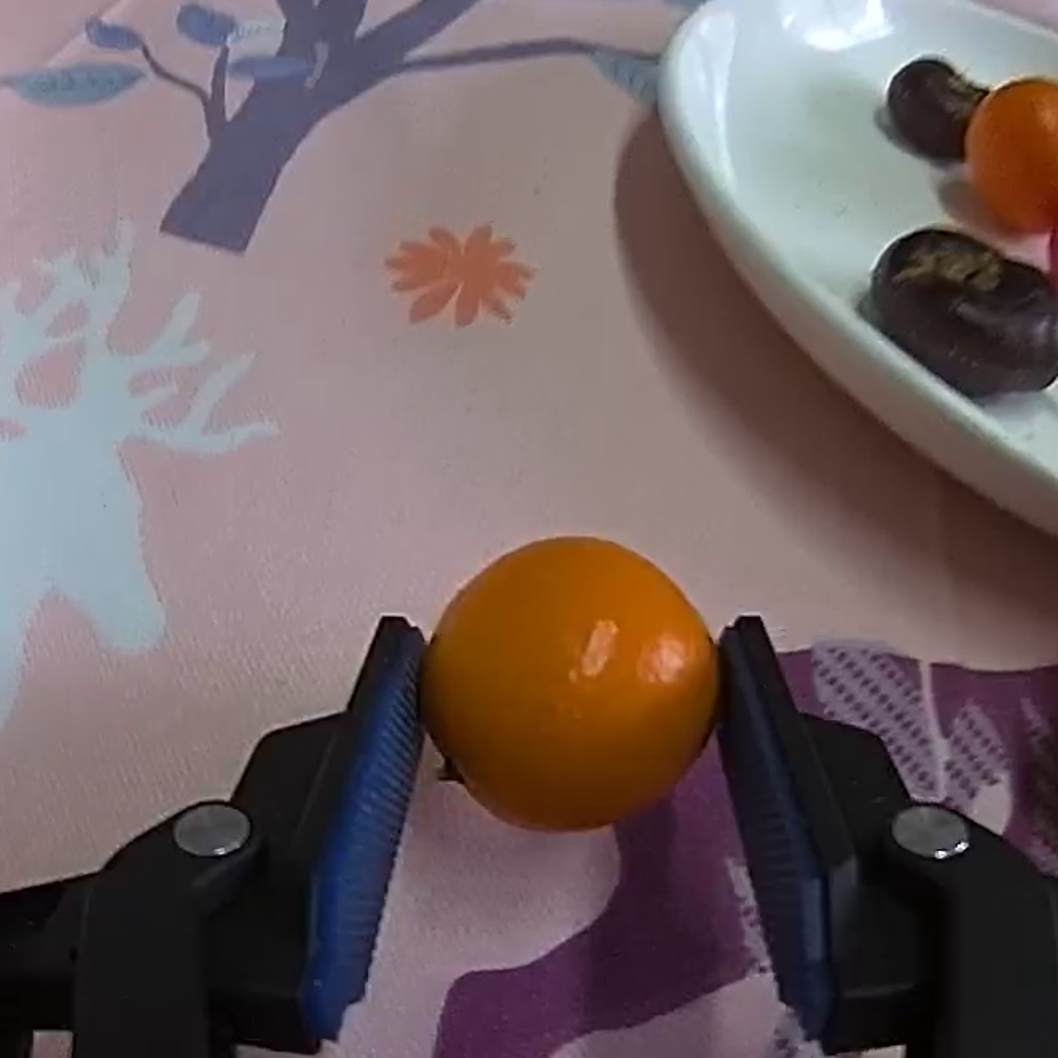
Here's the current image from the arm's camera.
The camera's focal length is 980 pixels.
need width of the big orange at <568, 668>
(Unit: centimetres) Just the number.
3.3
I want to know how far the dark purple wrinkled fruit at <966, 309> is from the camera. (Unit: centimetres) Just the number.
19.1
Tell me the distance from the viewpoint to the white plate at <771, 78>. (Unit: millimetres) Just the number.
270
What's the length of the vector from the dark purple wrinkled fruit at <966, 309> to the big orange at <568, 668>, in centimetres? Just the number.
13.0
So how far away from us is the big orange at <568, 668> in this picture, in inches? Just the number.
4.0
